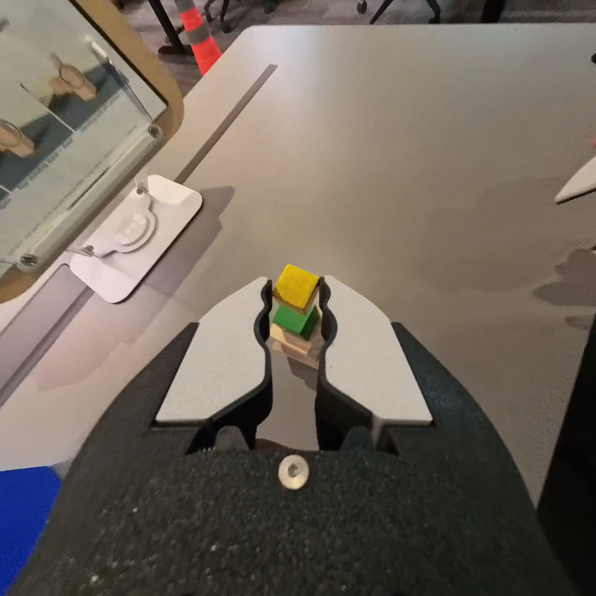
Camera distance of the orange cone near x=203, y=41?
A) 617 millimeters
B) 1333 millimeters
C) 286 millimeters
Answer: B)
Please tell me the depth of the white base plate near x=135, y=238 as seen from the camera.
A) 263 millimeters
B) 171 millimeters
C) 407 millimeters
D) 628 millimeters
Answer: C)
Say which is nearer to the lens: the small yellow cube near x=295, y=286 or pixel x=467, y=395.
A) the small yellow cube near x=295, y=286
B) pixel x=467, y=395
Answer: B)
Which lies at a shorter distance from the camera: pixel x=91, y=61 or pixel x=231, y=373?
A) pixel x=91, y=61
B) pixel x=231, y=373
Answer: B)
